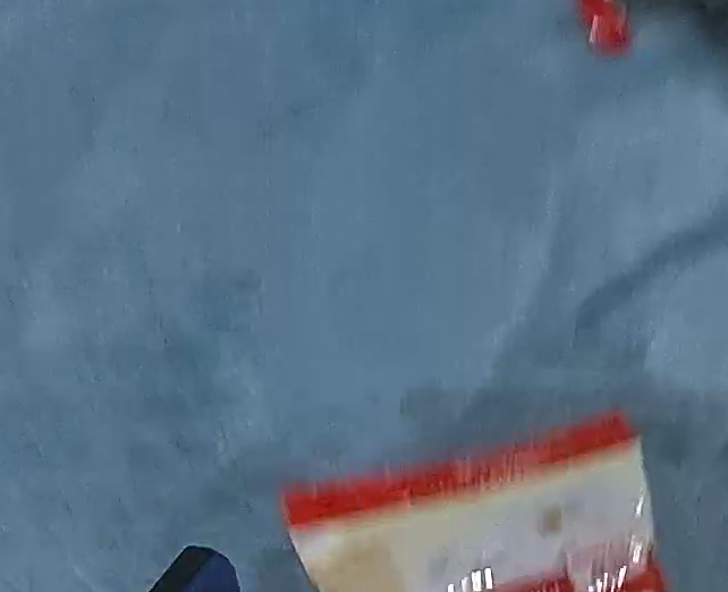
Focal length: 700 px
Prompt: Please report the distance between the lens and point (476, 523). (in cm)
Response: about 11.9 cm

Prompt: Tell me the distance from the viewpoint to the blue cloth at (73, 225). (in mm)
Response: about 160 mm

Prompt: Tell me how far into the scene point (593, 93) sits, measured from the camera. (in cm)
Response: about 16.5 cm

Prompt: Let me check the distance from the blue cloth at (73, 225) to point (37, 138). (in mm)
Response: about 33 mm

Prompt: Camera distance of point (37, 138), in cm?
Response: about 17.2 cm

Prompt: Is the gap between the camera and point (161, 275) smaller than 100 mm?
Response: nope

